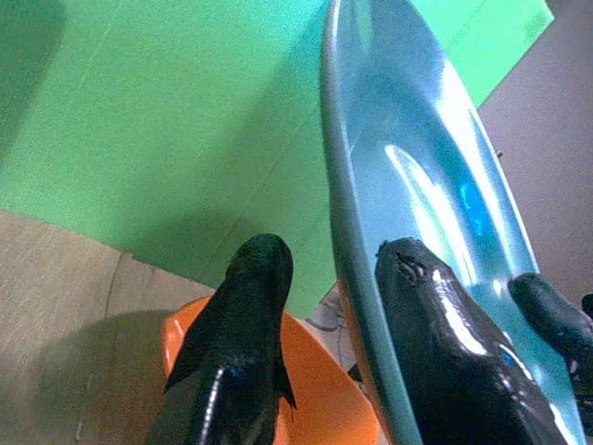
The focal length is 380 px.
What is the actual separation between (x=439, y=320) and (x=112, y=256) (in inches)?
15.27

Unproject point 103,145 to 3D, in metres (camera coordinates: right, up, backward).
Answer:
(-0.180, 0.071, -0.338)

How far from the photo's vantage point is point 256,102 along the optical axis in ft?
1.190

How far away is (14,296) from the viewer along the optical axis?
28.3 centimetres

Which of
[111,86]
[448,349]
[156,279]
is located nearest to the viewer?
[448,349]

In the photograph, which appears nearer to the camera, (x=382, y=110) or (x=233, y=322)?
(x=233, y=322)

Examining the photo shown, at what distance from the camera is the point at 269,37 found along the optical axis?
0.337 metres

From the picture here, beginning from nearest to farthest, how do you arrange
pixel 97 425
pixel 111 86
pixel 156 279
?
pixel 97 425, pixel 111 86, pixel 156 279

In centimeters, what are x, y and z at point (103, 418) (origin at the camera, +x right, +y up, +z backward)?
(-13.7, -13.4, -25.6)

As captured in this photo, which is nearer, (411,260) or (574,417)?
(411,260)

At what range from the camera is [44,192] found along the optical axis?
1.120ft

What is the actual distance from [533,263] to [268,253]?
0.205m

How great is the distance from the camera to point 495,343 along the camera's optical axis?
6.0 centimetres

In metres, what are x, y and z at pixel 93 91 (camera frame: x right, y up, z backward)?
(-0.177, 0.112, -0.315)

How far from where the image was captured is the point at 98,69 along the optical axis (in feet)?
1.012

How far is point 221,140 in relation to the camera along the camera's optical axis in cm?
37.1

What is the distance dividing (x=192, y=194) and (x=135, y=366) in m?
0.170

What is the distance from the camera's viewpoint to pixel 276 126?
38.1 centimetres

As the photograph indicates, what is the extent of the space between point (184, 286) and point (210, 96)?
0.211m

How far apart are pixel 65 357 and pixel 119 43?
24.8 centimetres

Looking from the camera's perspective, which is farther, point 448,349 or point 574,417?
point 574,417

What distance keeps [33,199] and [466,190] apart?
0.363 m

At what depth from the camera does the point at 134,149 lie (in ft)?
1.144
